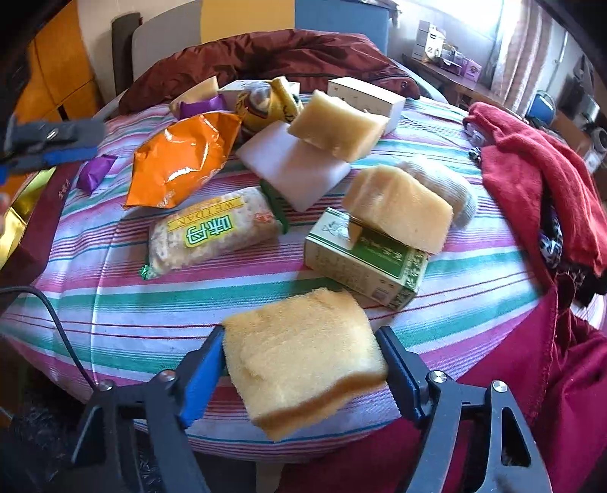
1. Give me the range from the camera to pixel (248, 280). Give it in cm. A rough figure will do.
15 cm
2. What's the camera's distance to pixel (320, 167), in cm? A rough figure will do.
17 cm
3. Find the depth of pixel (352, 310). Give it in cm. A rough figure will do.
11 cm
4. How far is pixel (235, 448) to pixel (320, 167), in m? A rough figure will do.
0.20 m
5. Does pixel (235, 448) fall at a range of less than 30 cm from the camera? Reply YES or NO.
YES
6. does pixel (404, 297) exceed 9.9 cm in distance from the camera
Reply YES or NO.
YES
